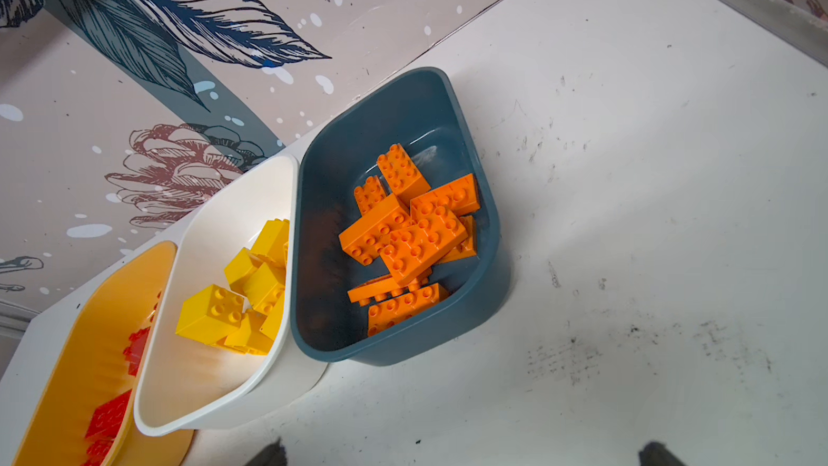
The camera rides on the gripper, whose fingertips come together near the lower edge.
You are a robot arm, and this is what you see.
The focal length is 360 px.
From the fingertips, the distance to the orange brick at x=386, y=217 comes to 24.2 cm.
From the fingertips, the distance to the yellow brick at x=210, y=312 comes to 30.4 cm.
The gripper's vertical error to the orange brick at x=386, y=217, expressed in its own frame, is 2.1 cm down.
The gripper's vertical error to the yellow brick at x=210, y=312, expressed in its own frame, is 8.7 cm down.
